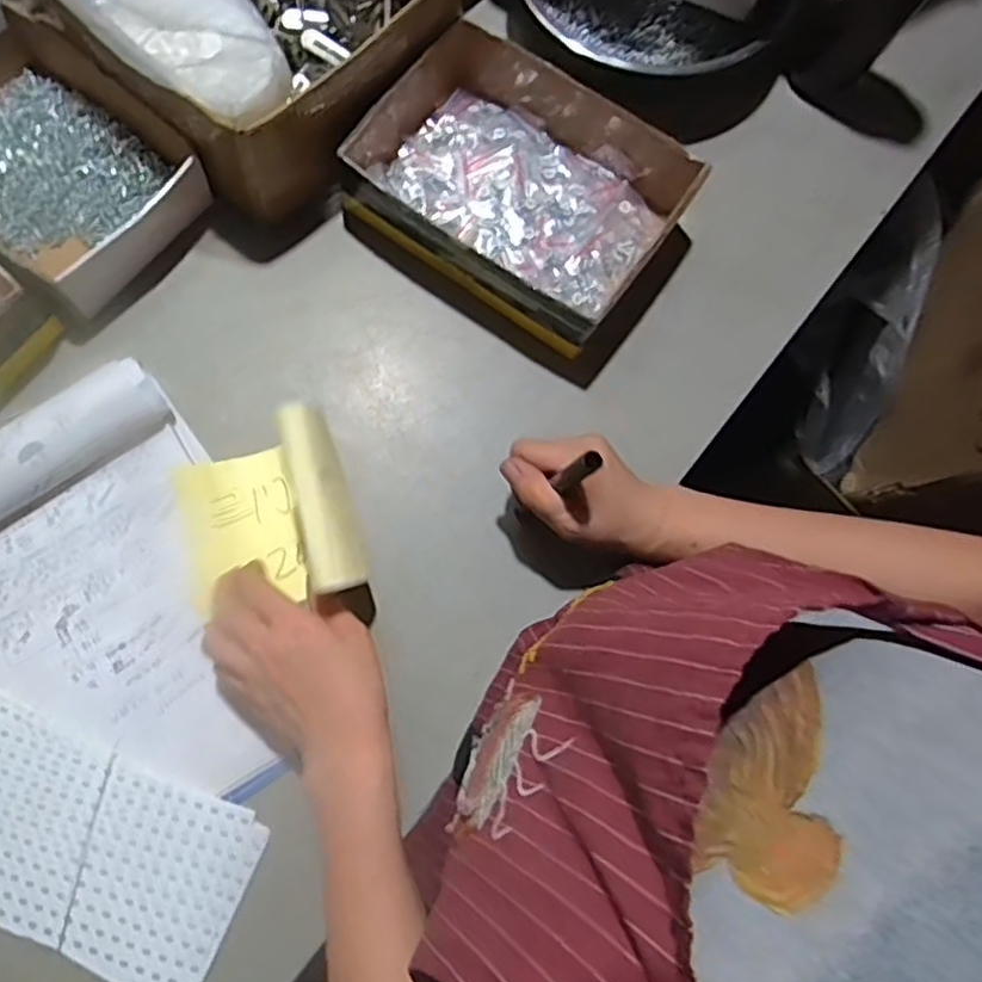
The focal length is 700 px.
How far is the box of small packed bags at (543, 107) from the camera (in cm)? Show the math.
Endpoints: (393, 84), (652, 257)
Physical size ≈ 26.3 cm
Size in pixels = √((652 - 393)² + (257 - 84)²) = 311 px
Depth = focal length · physical size / size in pixels = 700 · 26.3 / 311 = 59.2 cm
